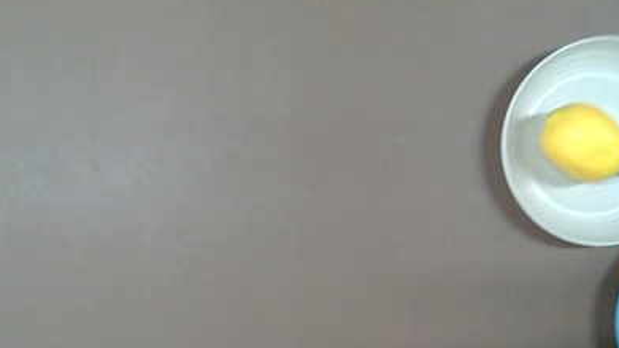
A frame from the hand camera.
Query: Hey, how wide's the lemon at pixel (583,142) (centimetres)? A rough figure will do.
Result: The true width of the lemon at pixel (583,142) is 8 centimetres.
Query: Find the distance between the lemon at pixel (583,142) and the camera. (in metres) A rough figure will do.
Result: Looking through the camera, the lemon at pixel (583,142) is about 0.55 metres away.
